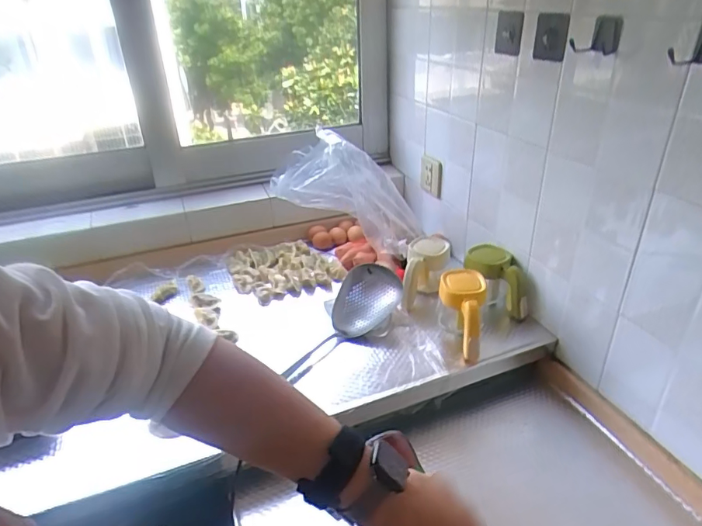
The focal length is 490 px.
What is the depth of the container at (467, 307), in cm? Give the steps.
Endpoints: (477, 271), (466, 362)
Actual span ≈ 16.3 cm
Apparent span = √((477 − 466)² + (362 − 271)²) = 92 px
Distance from the camera = focal length × actual span ÷ apparent span = 490 × 16.3 ÷ 92 = 86.8 cm
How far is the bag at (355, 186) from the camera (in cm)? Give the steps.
Endpoints: (288, 160), (422, 234)
Actual span ≈ 33.2 cm
Apparent span = √((422 − 288)² + (234 − 160)²) = 153 px
Distance from the camera = focal length × actual span ÷ apparent span = 490 × 33.2 ÷ 153 = 106.3 cm
